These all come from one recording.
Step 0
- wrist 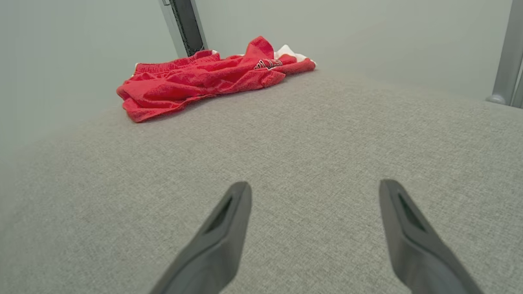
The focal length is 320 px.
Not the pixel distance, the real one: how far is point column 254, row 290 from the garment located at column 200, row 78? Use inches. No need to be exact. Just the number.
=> 12
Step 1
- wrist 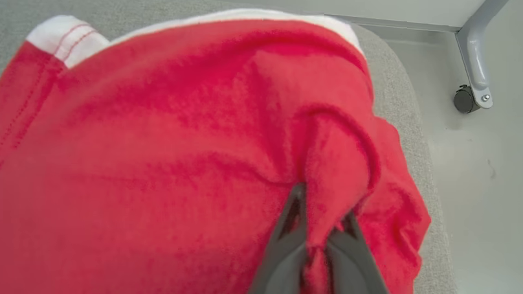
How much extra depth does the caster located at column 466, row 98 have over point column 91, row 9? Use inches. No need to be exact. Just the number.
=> 14
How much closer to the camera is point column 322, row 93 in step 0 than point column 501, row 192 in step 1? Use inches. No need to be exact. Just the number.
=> 6
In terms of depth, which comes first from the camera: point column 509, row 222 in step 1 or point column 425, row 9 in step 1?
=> point column 509, row 222 in step 1
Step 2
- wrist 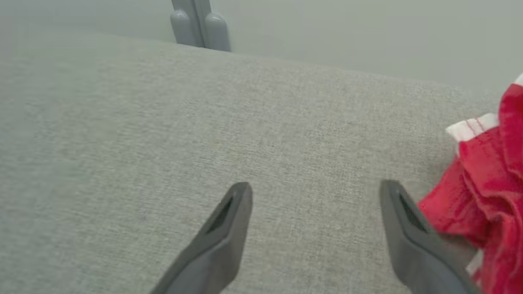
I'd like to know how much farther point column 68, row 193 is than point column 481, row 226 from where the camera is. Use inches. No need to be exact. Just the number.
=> 2
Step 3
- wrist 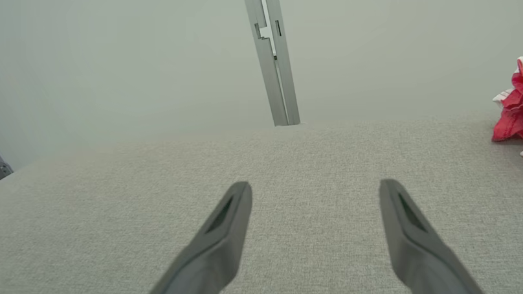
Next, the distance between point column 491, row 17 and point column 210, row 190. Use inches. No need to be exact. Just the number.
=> 27
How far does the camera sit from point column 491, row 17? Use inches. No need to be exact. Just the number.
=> 25
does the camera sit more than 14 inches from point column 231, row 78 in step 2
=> no
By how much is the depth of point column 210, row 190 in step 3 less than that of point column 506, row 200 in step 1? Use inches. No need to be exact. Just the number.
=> 7
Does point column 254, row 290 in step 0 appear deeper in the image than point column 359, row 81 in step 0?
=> no
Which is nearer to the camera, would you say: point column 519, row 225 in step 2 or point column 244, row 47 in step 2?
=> point column 519, row 225 in step 2
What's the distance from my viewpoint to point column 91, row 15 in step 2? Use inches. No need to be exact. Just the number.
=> 28
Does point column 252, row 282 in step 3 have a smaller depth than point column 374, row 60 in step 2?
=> yes
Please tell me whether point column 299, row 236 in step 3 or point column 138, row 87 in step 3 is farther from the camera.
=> point column 138, row 87 in step 3
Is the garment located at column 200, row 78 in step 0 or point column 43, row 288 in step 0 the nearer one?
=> point column 43, row 288 in step 0
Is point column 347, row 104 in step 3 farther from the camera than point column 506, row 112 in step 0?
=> yes
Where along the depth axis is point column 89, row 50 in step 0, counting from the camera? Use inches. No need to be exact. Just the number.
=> 35
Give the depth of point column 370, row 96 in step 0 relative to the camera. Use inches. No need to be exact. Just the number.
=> 15
